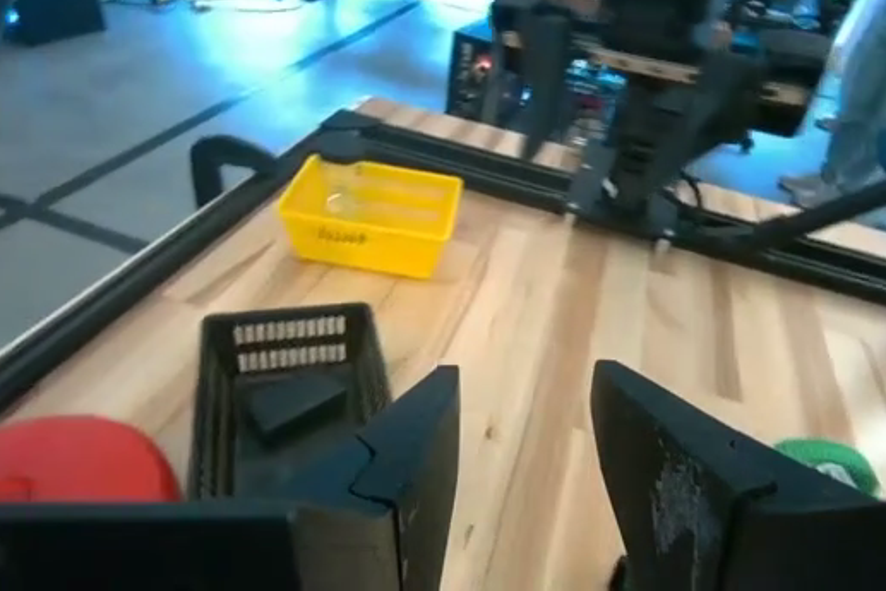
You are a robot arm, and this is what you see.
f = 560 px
Does a 6 cm opening suffice to grasp the black tray seen at <281, 353> across its width? Yes or no? no
From this vantage point, how far off is the black tray seen at <281, 353>? 40 cm, roughly.
